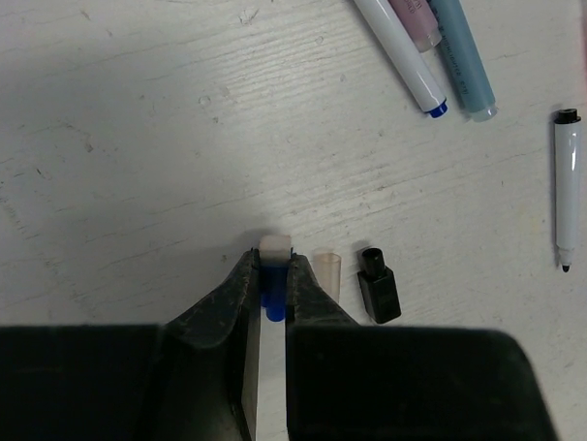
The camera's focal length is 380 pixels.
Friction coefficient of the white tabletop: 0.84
1. Checking: how far is point [388, 18] from the loose black cap located at [378, 285]? I need it in cm. Number only.
10.4
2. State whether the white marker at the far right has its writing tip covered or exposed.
exposed
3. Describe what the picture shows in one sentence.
A dark two-fingered gripper holds a small blue and whitish object above a worn white surface with several markers and loose caps lying on it.
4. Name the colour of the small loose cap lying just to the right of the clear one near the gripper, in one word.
Black
5. What is the depth value of the loose black cap located at [378, 285]? I need it in cm. Number only.
16.5
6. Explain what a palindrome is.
A palindrome is a word or phrase that reads the same forwards and backwards.
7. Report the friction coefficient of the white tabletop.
0.84
